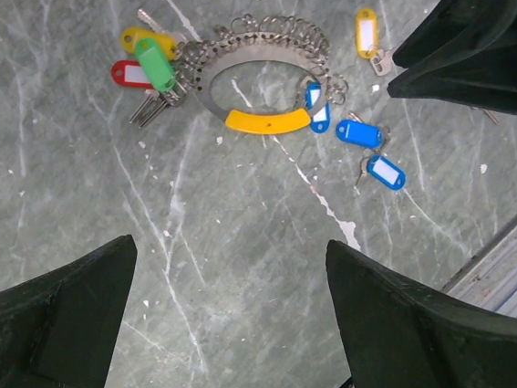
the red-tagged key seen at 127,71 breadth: 0.029 m
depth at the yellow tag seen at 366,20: 0.350 m
